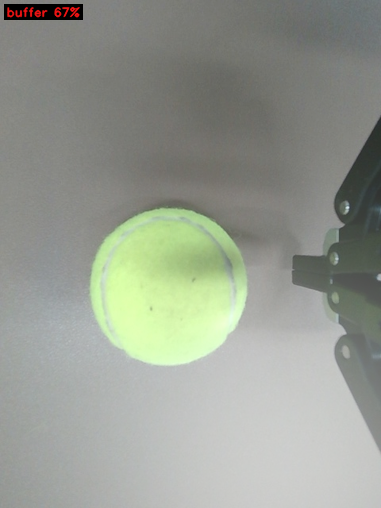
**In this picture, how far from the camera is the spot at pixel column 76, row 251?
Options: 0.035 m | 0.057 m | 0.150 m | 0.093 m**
0.150 m

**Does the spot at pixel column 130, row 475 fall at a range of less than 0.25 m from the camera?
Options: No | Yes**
Yes

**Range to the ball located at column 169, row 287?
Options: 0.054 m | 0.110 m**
0.110 m

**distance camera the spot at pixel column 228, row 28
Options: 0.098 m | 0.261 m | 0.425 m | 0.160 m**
0.160 m

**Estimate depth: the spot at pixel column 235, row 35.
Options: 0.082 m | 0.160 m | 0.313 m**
0.160 m

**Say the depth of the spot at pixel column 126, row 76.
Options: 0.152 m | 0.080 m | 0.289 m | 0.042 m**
0.152 m

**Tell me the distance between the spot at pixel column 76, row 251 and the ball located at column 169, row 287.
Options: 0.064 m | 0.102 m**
0.064 m

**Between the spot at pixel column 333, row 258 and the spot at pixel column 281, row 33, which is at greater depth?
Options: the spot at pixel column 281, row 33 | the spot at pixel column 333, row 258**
the spot at pixel column 281, row 33

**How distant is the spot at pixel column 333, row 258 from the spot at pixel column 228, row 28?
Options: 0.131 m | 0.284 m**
0.131 m

